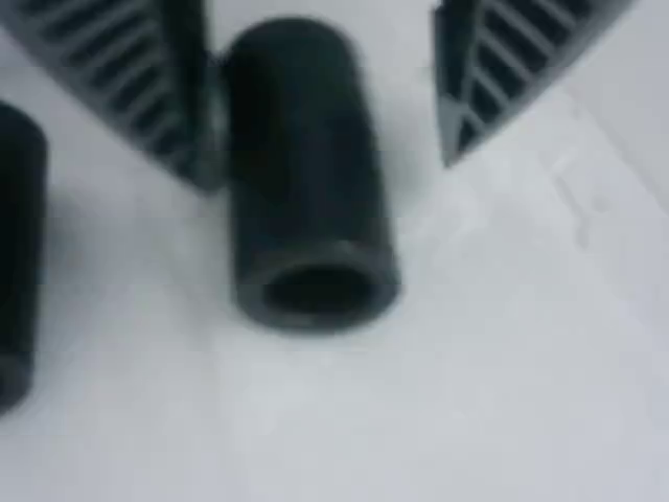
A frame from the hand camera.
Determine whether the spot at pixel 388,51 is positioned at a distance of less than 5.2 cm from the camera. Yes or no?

no

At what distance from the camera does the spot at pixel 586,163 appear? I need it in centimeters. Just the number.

9.7

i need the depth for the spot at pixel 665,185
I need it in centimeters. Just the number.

9.5

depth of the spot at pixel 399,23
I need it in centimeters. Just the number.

9.7

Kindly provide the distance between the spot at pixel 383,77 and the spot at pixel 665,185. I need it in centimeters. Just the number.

6.1

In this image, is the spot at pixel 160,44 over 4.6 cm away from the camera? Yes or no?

yes

